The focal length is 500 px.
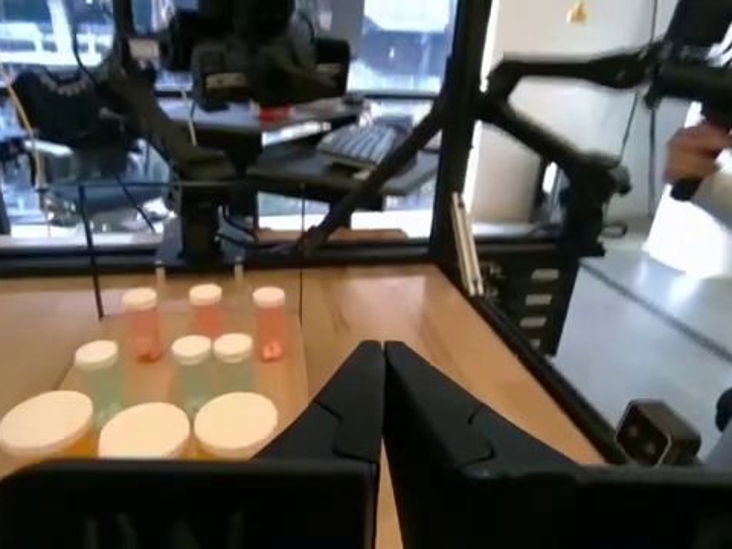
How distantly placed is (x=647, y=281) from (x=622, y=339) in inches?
31.21

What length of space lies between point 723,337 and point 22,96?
3.780 metres

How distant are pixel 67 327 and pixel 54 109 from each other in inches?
107.06

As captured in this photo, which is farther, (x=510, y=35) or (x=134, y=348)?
(x=510, y=35)

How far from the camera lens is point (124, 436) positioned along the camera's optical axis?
0.246 m

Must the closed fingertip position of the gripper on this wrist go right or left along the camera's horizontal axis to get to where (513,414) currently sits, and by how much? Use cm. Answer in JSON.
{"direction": "right", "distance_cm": 13.0}

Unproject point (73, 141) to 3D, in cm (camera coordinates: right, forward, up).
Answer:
(-166.5, 270.3, 76.1)

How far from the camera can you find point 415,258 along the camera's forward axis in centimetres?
77.3

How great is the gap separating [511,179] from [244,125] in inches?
95.46

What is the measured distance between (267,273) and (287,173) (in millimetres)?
415

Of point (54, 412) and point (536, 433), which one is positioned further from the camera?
point (536, 433)

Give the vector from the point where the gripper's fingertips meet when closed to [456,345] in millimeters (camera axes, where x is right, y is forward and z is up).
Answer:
(96, 444, -59)

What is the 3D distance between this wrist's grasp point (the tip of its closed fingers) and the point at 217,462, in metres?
0.075

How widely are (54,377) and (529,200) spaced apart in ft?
10.477

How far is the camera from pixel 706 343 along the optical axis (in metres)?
2.293

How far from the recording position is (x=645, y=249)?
10.976 ft

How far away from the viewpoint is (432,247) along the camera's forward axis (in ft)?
2.523

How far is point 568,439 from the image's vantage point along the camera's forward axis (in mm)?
430

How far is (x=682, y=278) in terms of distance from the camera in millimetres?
2970

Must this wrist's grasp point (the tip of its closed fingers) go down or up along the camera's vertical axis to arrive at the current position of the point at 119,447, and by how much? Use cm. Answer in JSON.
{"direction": "down", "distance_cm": 6.7}

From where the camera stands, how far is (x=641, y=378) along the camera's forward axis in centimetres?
201.2

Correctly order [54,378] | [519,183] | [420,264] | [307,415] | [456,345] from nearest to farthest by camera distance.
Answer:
1. [307,415]
2. [54,378]
3. [456,345]
4. [420,264]
5. [519,183]

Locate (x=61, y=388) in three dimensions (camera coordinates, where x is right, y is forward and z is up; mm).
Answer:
(-279, 432, -104)

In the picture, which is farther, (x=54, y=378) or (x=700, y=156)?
(x=700, y=156)

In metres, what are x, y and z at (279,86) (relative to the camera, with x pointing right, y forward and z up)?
(-0.086, 0.486, 0.187)

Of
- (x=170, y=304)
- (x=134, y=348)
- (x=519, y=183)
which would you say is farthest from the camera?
(x=519, y=183)

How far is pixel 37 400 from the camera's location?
26.5cm
